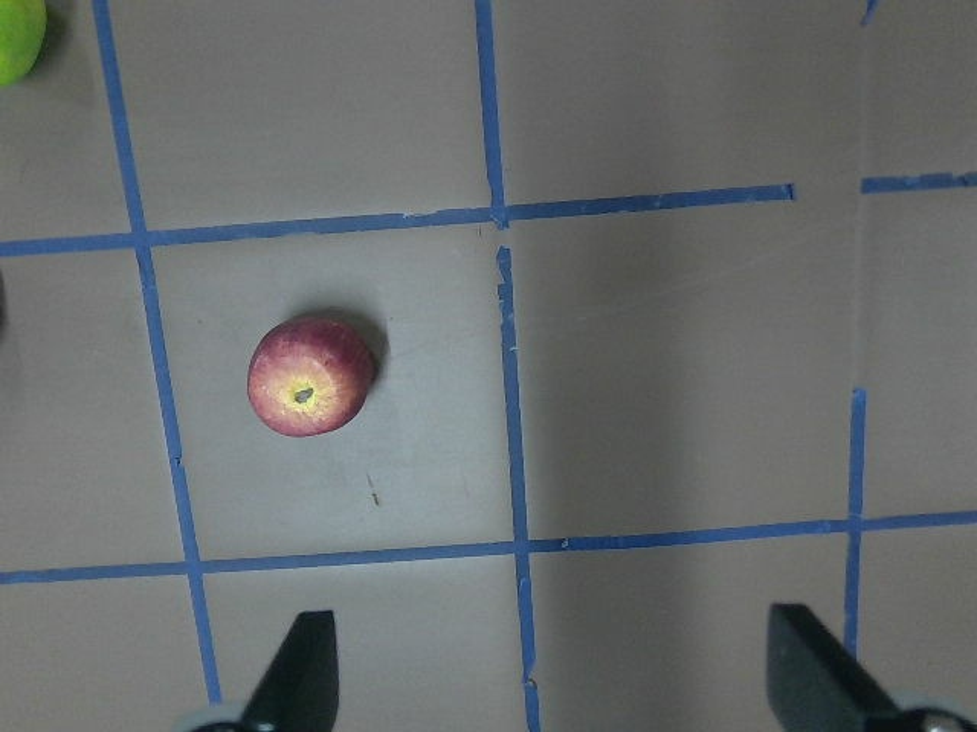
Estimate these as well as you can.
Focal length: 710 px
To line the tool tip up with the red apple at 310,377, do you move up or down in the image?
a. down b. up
b.
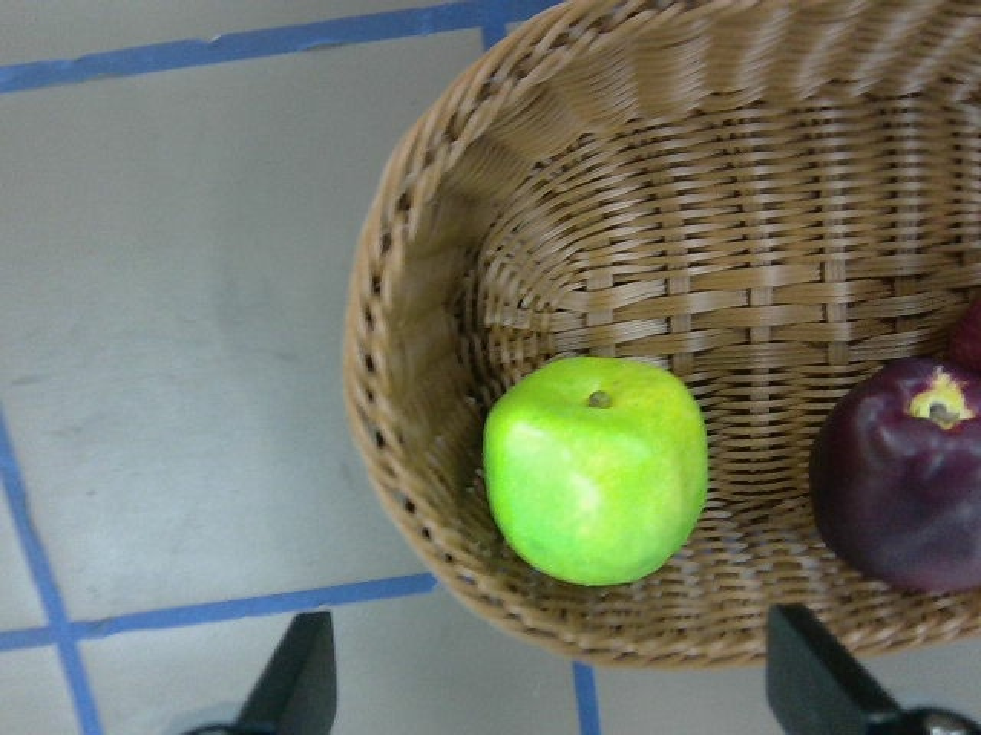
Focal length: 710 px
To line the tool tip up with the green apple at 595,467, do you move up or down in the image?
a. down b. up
b.
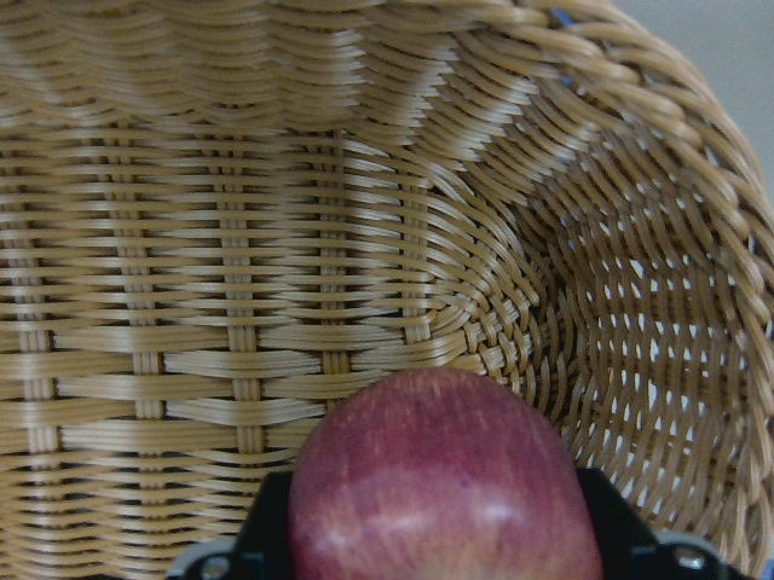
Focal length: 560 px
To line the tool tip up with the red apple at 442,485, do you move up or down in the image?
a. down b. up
b.
